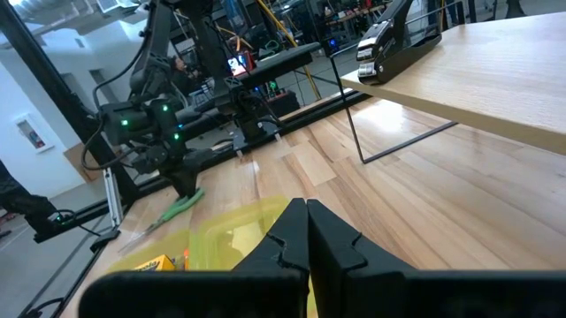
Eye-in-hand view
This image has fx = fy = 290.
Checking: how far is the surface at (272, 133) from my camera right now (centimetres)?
~75.4 centimetres

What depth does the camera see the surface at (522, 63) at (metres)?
~0.220 metres

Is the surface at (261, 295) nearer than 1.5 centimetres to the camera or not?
no

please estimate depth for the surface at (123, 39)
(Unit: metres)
~4.635 metres

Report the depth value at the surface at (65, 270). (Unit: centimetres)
~251.1 centimetres

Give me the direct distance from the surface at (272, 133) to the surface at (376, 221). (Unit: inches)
~17.6 inches

